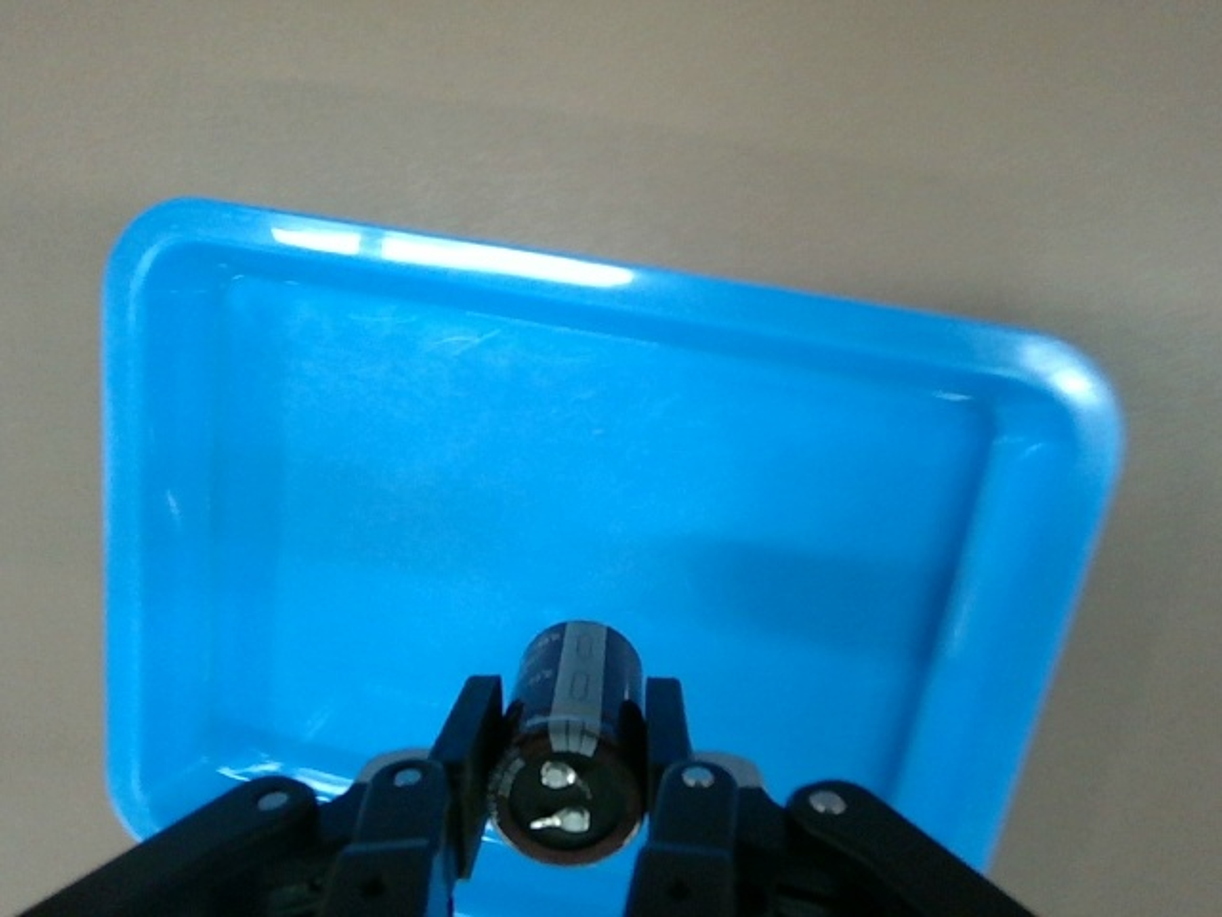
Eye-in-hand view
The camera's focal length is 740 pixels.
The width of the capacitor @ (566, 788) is 1 inch.
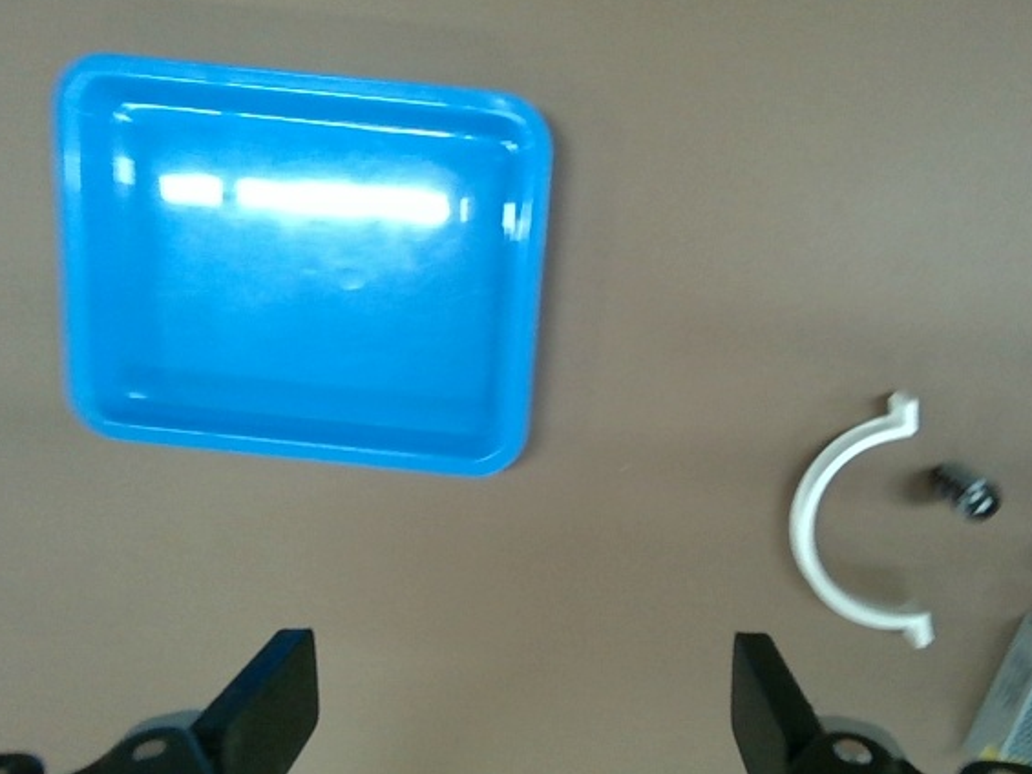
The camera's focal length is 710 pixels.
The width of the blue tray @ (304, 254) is 13 inches.
